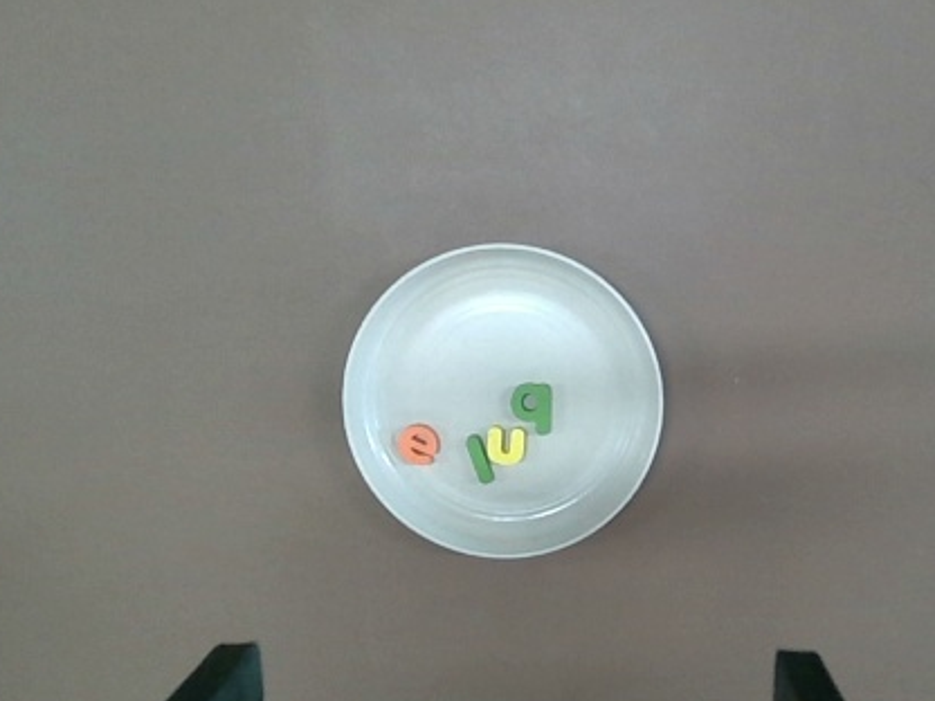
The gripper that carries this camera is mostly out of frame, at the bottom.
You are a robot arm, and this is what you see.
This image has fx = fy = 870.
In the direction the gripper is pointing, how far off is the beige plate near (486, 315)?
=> 39.3 centimetres
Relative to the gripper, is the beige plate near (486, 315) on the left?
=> yes
